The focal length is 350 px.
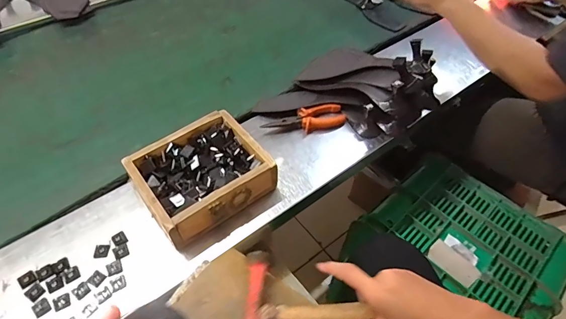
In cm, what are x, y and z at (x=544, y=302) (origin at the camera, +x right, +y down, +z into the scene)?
(51.2, 28.1, 69.4)

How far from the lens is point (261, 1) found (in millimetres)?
1007

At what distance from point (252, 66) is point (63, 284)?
0.549 m

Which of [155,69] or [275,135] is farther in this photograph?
[155,69]

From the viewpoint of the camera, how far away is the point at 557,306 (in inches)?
27.80

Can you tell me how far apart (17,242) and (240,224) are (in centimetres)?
32.0

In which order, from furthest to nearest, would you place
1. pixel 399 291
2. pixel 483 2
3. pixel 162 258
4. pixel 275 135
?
1. pixel 483 2
2. pixel 275 135
3. pixel 162 258
4. pixel 399 291

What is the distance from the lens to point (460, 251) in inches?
29.72

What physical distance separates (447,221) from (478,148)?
10.19 inches

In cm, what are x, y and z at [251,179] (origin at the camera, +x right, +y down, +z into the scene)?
(-4.6, 2.9, 50.9)

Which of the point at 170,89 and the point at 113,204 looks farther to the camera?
the point at 170,89

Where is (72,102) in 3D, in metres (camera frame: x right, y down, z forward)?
(-0.430, -0.117, 0.723)

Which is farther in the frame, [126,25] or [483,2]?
[483,2]

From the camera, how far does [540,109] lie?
2.500 feet

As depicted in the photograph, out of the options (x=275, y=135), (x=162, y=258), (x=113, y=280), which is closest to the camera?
(x=113, y=280)

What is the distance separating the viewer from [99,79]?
30.26 inches

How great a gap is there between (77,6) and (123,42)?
18.1 cm

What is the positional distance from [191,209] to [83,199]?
0.787 ft

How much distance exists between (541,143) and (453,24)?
0.361 metres

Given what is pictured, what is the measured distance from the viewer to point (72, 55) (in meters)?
0.835

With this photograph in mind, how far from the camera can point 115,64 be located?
0.805 meters

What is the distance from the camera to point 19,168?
0.629m

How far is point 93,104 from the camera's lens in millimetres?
716
